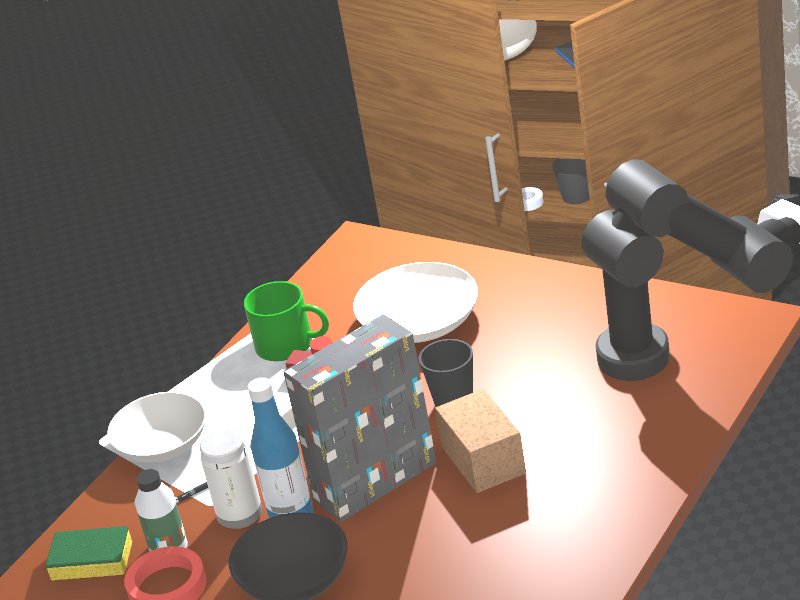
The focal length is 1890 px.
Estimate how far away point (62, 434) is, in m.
3.90
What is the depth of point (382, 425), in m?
2.48
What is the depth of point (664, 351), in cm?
264.8
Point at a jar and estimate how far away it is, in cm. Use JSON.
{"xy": [230, 479], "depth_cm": 246.9}
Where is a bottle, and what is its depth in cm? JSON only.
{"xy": [276, 455], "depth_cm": 241.7}
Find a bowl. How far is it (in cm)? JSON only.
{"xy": [419, 298], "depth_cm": 288.9}
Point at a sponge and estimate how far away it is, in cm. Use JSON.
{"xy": [89, 553], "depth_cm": 248.4}
